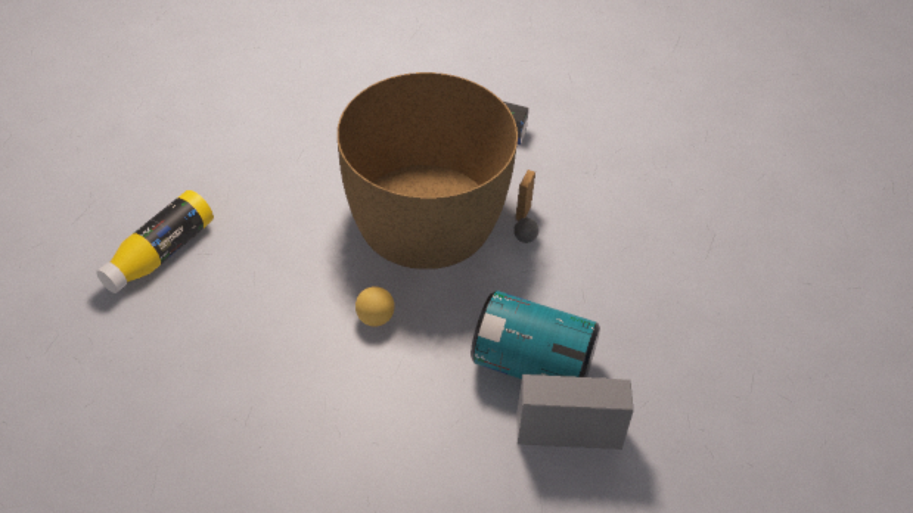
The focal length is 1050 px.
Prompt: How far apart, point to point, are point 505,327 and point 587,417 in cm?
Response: about 11.2 centimetres

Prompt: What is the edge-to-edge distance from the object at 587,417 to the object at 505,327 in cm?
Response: about 0.6 centimetres

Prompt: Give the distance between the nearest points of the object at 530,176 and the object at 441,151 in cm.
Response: about 1.2 centimetres

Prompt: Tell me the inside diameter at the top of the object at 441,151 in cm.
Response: about 18.2 centimetres

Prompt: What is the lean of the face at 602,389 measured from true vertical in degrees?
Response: about 90°

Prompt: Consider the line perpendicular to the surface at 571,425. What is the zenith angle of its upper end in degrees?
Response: about 90°

